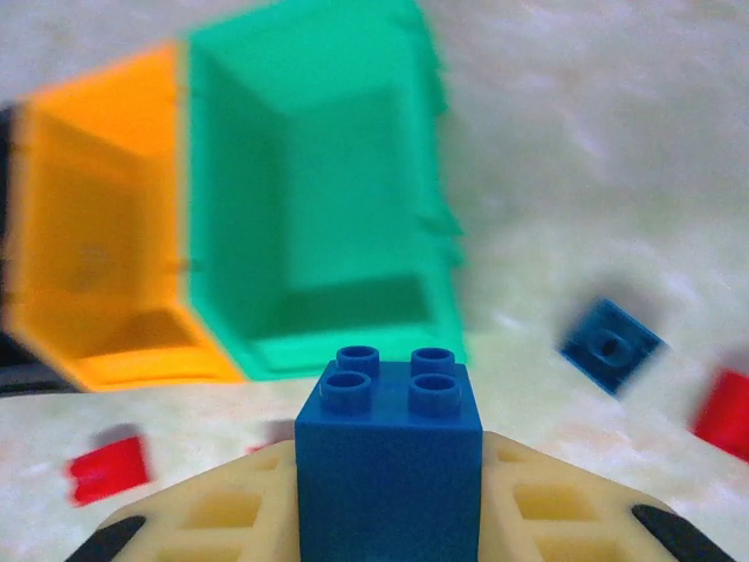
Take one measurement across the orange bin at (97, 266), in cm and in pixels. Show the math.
Physical span ≈ 18.1 cm
Opposite edges: (71, 82), (132, 386)
Span in pixels = √((132 − 71)² + (386 − 82)²) = 310 px
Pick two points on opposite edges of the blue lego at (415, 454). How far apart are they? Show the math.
Physical span ≈ 2.9 cm
Opposite edges: (296, 454), (481, 454)
Span in pixels = 481 − 296 = 185 px
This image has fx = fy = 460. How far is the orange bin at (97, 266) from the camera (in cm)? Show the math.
Depth = focal length × physical span / span in pixels = 460 × 18.1 / 310 = 26.9 cm
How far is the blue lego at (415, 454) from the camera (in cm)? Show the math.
Depth = focal length × physical span / span in pixels = 460 × 2.9 / 185 = 7.2 cm
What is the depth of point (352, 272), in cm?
26.6
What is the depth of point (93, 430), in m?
0.325
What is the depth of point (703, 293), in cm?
20.7
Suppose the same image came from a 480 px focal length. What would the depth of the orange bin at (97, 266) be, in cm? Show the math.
Depth = focal length × physical span / span in pixels = 480 × 18.1 / 310 = 28.0 cm
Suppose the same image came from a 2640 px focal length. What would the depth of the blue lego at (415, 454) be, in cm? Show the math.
Depth = focal length × physical span / span in pixels = 2640 × 2.9 / 185 = 41.4 cm
